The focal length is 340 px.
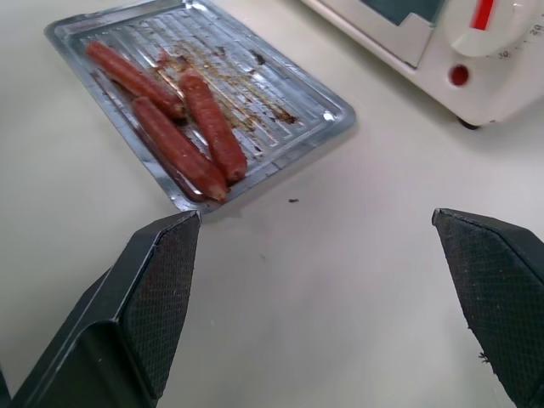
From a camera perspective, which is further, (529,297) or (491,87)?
(491,87)

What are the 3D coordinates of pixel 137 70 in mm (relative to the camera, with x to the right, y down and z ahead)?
(-94, -96, 240)

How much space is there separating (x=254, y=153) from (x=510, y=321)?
0.176m

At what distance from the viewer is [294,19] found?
0.319 meters

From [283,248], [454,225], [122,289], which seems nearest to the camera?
[122,289]

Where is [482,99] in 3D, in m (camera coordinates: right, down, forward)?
(0.130, -0.063, 0.201)

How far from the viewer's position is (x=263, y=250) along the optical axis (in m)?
0.184

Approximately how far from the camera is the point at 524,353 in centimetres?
6.4

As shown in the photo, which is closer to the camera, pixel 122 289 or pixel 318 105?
pixel 122 289

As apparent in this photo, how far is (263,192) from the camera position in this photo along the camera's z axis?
208 mm

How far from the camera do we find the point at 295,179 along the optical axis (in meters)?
0.215

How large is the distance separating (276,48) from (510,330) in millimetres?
280

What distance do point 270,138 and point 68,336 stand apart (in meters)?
0.193

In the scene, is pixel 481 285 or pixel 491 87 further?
pixel 491 87

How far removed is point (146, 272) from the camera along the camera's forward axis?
66mm

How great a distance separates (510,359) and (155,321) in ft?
0.239

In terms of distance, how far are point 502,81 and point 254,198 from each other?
158 millimetres

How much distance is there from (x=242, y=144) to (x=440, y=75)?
136 mm

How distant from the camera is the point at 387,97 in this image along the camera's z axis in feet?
0.870

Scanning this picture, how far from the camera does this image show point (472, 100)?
204 mm

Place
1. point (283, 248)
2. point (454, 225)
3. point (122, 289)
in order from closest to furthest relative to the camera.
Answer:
point (122, 289) → point (454, 225) → point (283, 248)

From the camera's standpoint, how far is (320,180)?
0.710 ft

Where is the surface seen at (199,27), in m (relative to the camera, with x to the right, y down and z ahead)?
(-0.061, -0.158, 0.298)
